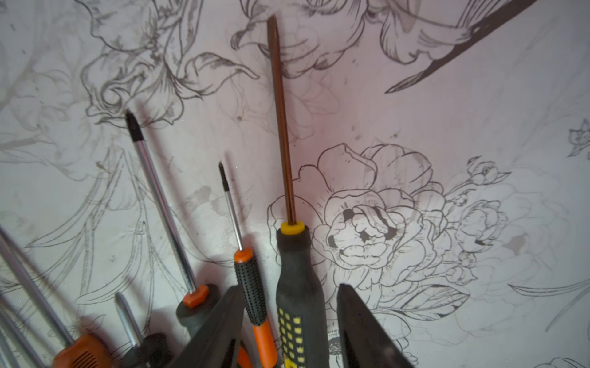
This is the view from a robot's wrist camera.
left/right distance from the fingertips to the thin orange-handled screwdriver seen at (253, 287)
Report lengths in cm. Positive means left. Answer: +2.3
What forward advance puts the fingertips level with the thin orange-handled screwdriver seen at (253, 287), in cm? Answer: 2.1
